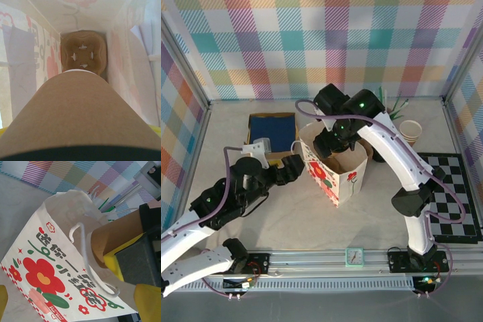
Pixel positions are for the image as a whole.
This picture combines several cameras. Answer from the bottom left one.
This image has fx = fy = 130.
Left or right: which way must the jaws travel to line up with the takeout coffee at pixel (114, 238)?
Right

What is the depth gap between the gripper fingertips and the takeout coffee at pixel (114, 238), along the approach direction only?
About 0.093 m

